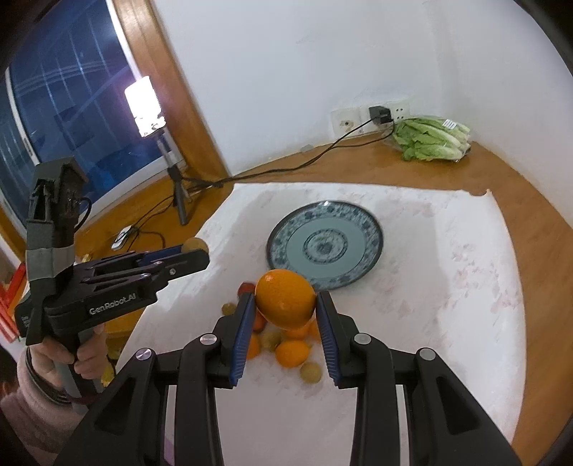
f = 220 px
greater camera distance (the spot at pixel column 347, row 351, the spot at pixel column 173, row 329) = The spot at pixel column 173, row 329
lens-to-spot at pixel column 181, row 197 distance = 51.4 centimetres
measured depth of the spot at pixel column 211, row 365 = 6.7 centimetres
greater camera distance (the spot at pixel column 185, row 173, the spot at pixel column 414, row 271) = The spot at pixel column 185, row 173
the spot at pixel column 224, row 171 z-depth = 60.3 centimetres
